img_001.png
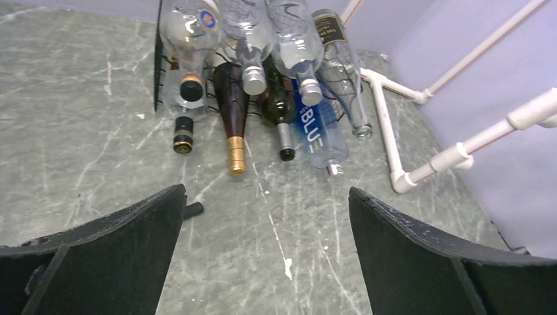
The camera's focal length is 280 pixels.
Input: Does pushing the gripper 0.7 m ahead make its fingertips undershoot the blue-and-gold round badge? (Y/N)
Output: N
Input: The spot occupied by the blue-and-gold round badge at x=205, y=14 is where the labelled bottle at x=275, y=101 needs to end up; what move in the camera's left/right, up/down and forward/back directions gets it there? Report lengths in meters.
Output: 0.098 left; 0.094 up; 0.145 back
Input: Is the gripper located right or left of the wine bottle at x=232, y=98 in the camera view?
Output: right
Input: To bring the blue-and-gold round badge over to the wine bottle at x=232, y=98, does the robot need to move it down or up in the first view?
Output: down
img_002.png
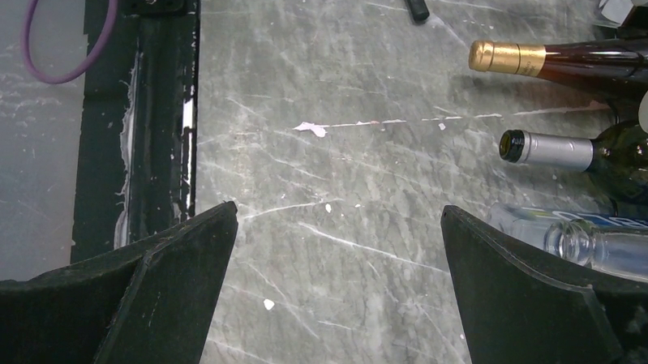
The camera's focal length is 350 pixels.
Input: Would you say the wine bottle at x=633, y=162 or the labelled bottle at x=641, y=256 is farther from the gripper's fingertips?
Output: wine bottle
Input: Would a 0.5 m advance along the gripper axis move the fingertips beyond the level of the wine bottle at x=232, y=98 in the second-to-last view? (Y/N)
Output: Y
